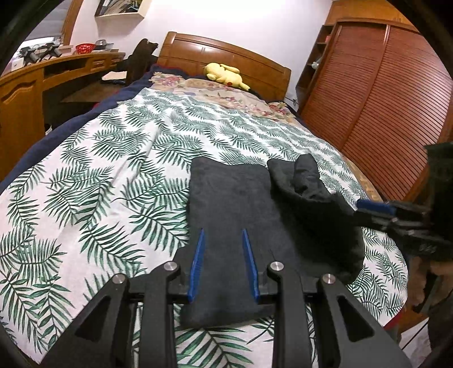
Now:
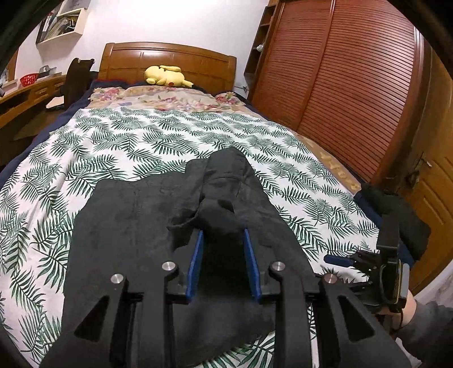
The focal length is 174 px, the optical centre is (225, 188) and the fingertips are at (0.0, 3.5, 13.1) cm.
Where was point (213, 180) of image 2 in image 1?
[307, 176]
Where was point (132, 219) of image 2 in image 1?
[242, 194]
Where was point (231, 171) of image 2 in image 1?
[315, 172]
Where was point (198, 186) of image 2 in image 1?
[289, 179]
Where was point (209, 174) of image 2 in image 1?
[300, 172]
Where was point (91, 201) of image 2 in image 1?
[197, 172]
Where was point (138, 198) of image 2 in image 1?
[241, 179]
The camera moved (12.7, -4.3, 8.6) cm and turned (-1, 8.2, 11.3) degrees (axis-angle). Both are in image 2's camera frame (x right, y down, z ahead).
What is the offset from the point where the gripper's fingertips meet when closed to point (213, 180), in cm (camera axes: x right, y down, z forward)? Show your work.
Same point in image 1: (307, 176)
Lens distortion: too large to triangulate
Estimated depth ≈ 26.4 cm
Right of the camera = (x − centre x) × depth / focal length = (213 − 225) × 26.4 / 174 = -1.8 cm
Down from the camera = (y − centre y) × depth / focal length = (180 − 188) × 26.4 / 174 = -1.2 cm
Offset = (right, down, depth) − fingertips = (-1.8, -1.2, 26.4) − (0.0, 3.5, 13.1) = (-1.8, -4.7, 13.3) cm
Is that point where the fingertips would close? no
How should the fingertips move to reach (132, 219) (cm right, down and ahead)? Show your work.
Same point in image 1: (242, 194)
Lens distortion: too large to triangulate
Estimated depth ≈ 23.6 cm
Right of the camera ≈ -14.2 cm
Down from the camera ≈ 4.8 cm
Offset = (right, down, depth) − fingertips = (-14.2, 4.8, 23.6) − (0.0, 3.5, 13.1) = (-14.2, 1.3, 10.5) cm
Is that point where the fingertips would close? no
